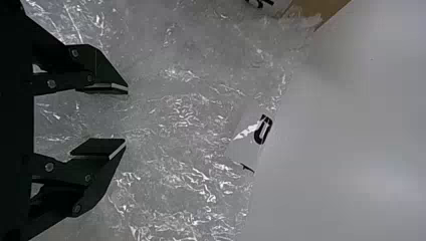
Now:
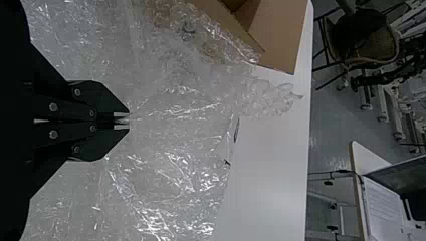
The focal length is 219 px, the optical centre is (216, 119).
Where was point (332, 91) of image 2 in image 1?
out of view
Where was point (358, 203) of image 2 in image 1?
out of view
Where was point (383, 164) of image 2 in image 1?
out of view
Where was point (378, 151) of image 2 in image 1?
out of view
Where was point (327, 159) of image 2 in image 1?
out of view
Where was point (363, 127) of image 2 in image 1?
out of view
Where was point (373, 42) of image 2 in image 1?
out of view
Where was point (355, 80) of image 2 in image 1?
out of view
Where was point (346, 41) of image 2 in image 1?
out of view
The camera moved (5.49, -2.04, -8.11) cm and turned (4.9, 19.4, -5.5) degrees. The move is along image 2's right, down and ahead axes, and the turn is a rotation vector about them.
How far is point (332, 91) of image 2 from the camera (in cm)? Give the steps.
Match in image 1: out of view, so can't triangulate
Depth ≈ 260.1 cm
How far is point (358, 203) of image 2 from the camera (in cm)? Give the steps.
Match in image 1: out of view, so can't triangulate
Depth ≈ 82.0 cm
